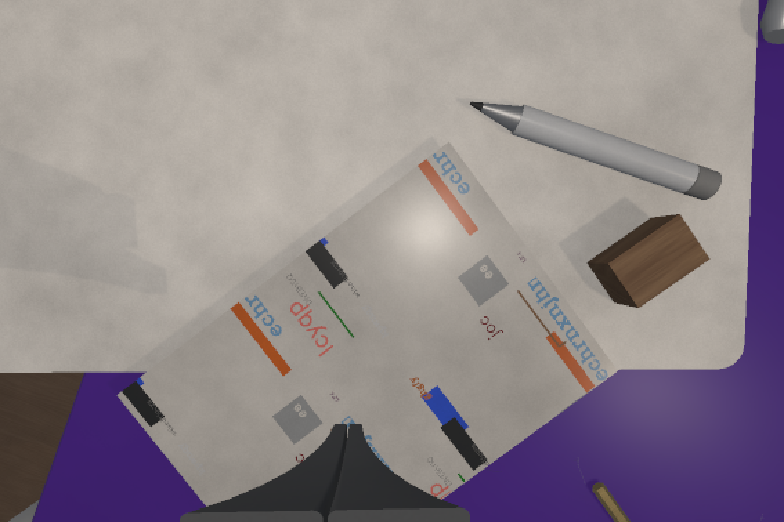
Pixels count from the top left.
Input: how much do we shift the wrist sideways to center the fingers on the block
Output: right: 14.2 cm
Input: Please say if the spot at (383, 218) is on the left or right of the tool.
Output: right
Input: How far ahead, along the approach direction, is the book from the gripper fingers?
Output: 10.3 cm
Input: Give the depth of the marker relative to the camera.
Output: 24.1 cm
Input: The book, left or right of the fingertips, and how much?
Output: right: 1.0 cm
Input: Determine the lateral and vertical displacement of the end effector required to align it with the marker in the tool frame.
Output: right: 12.4 cm / up: 10.8 cm
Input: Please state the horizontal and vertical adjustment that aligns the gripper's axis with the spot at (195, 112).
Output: left: 8.8 cm / up: 13.0 cm
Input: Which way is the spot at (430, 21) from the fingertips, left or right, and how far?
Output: right: 3.7 cm
